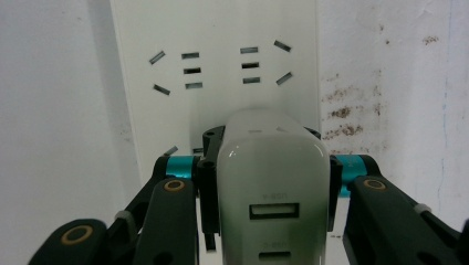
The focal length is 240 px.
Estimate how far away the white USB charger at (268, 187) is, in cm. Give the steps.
Real size ≈ 2.9 cm
Edge pixels: (217, 187), (329, 187)
Apparent size = 329 − 217 = 112 px
Depth = focal length × real size / apparent size = 240 × 2.9 / 112 = 6.2 cm
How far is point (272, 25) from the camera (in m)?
0.10
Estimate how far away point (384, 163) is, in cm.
14.3
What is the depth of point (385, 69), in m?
0.13
